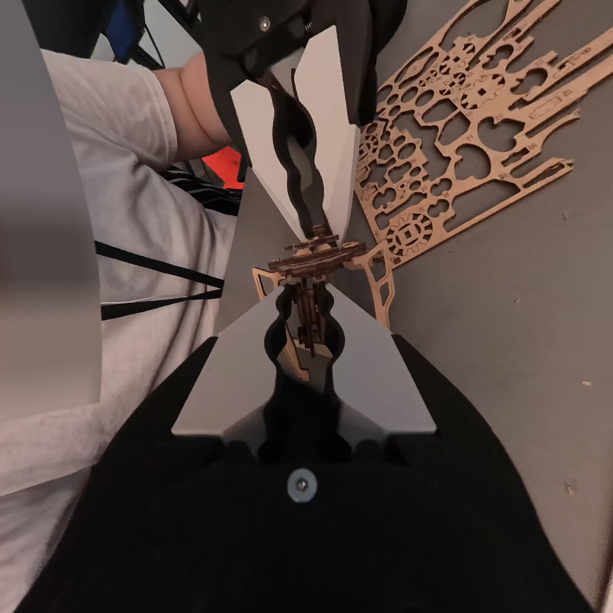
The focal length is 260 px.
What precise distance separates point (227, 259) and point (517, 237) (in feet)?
1.042

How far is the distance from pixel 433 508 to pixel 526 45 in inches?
9.62

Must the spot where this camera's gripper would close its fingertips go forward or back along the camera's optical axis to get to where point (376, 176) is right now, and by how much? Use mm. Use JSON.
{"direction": "forward", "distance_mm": 52}

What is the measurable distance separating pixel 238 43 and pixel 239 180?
0.514 meters

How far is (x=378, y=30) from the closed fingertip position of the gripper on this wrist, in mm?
235

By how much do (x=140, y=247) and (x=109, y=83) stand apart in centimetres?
20.0

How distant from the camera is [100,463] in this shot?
0.058m

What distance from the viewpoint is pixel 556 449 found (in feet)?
0.355

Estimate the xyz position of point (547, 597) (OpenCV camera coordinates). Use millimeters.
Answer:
(37, 45, 40)

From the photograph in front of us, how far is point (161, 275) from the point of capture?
303mm

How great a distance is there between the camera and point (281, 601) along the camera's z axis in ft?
0.123

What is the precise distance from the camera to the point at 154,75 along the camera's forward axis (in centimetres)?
33.0

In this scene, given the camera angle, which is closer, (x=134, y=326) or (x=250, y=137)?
(x=250, y=137)

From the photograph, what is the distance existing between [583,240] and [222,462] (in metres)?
0.173

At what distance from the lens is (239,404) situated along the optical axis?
70mm

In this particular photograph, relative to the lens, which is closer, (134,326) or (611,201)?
(611,201)

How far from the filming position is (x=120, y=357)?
0.274 m

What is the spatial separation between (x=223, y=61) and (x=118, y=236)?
21.2 cm

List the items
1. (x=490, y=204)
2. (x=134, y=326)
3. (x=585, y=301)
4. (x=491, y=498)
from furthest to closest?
(x=134, y=326) > (x=490, y=204) > (x=585, y=301) > (x=491, y=498)

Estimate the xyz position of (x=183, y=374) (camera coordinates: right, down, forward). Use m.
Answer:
(-0.038, 0.021, 0.079)

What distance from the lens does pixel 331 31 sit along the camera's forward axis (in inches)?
4.71

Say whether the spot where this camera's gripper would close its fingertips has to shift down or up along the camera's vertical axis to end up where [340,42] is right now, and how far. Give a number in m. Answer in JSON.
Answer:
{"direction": "up", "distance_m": 0.109}

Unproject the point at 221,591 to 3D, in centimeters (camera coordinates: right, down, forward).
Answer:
(-1.3, 4.2, 3.8)

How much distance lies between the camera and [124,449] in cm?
6.0

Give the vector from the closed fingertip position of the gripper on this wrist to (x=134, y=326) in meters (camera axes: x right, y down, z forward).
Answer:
(-0.191, 0.036, 0.135)

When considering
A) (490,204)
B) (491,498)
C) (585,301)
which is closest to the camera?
(491,498)

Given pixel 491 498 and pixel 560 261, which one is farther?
pixel 560 261
